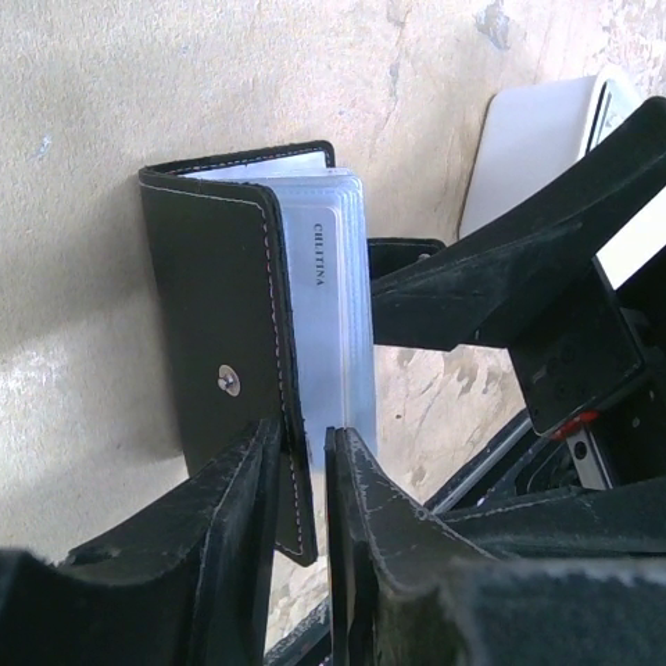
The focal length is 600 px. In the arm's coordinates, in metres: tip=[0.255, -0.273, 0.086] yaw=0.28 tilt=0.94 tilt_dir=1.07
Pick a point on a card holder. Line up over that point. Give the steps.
Card holder: pixel (212, 218)
Spot straight below the gripper: (220, 399)
Gap right in the picture ≈ -0.007 m
Gap up in the picture ≈ 0.051 m
Picture right, in the arm's axes = (cos(yaw), sin(yaw)) = (cos(0.28), sin(0.28)) = (0.961, 0.276)
Picture up, in the arm's axes = (-sin(yaw), cos(yaw)) = (-0.276, 0.961)
Move = gap right × picture right + gap up × picture up = -0.007 × (0.961, 0.276) + 0.051 × (-0.276, 0.961) = (-0.021, 0.047) m
Goal = tip + move = (0.255, -0.273) + (-0.021, 0.047) = (0.234, -0.226) m
Length of the move = √((-0.021)² + 0.047²) = 0.051 m
Lined up already (within 0.02 m)? 0.051 ≥ 0.02, so no
